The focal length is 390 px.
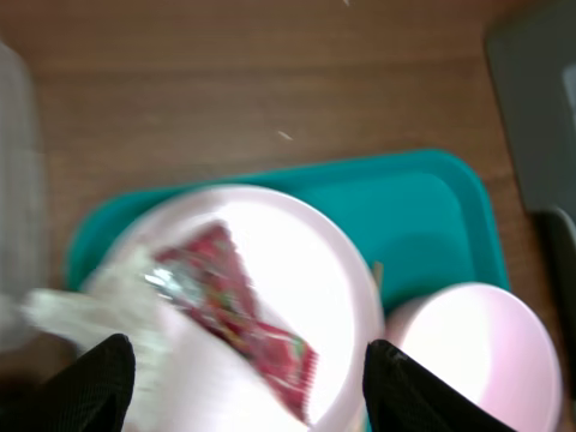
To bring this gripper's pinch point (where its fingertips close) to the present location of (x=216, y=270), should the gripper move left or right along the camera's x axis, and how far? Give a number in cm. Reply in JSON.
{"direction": "left", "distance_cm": 3.7}

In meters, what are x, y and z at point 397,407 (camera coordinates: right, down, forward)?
(0.021, 0.037, 0.078)

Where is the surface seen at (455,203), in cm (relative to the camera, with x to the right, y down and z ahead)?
(13.2, -1.0, 32.2)

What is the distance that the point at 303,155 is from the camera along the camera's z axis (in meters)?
0.292

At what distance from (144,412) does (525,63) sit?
381 mm

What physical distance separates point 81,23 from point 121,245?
0.161 metres

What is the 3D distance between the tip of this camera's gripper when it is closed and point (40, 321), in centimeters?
15.2

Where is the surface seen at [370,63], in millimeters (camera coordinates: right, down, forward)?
(65, -123, 320)

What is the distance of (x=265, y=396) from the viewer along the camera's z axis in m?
0.258

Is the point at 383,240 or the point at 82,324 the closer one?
the point at 82,324

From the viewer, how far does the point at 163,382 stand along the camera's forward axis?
0.784 ft

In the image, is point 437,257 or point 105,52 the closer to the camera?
point 105,52

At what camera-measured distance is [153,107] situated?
264 millimetres

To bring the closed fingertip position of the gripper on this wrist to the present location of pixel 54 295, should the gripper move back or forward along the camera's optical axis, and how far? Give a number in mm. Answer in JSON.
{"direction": "forward", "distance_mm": 101}

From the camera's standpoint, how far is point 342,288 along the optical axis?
10.97 inches

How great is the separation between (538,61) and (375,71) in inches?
4.90

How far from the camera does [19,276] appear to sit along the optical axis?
21.2cm

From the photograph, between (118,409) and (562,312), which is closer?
(118,409)

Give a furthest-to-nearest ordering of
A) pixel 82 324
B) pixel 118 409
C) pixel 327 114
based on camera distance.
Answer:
pixel 327 114, pixel 82 324, pixel 118 409

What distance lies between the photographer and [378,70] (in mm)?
322

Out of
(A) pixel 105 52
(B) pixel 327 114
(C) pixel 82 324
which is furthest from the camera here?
(B) pixel 327 114

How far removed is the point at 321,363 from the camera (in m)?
0.271

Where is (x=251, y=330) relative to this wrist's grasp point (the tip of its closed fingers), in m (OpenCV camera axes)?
(-0.014, 0.039, 0.154)

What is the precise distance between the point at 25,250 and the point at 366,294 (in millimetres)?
220

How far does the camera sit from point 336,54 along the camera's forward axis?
312 millimetres

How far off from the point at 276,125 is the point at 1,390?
24.7 centimetres

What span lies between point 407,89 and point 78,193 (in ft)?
0.864
